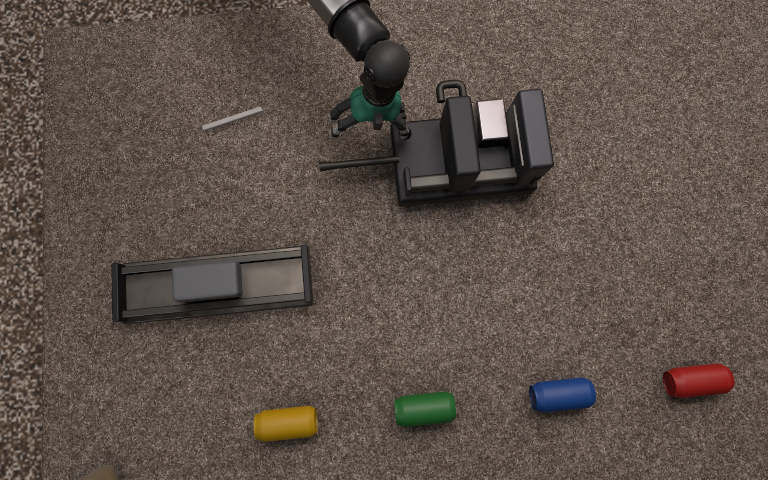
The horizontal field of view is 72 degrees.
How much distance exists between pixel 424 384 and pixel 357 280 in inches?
10.20

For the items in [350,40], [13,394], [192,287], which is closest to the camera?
[350,40]

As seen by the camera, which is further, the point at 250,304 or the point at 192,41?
the point at 192,41

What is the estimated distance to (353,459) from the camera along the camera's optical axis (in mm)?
1085

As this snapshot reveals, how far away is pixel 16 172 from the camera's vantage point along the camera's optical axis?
1.202 metres

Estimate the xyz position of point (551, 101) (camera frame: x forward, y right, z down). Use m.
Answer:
(1.212, 0.382, -0.316)

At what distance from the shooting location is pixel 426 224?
1165mm

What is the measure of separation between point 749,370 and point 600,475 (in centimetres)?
38.7

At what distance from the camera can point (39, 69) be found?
1.243 m

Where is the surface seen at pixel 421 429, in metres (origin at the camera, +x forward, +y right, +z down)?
(1.095, 0.077, 0.390)

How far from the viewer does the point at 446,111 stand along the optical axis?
1030 mm

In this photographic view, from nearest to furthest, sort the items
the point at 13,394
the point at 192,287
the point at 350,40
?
the point at 350,40, the point at 192,287, the point at 13,394

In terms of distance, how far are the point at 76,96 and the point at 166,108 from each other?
20.9 centimetres

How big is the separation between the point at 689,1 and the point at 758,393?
0.896 m

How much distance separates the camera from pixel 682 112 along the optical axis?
3.965 feet

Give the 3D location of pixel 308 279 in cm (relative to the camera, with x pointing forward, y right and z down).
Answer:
(108.9, -15.5, 8.1)

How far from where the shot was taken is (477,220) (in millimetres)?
1167

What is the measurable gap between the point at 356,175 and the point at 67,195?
639mm

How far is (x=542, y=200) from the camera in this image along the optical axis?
3.853 ft

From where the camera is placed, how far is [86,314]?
1.131 metres

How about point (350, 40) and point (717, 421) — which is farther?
point (717, 421)

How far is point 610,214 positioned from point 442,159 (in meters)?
0.392

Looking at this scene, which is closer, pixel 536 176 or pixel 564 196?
pixel 536 176
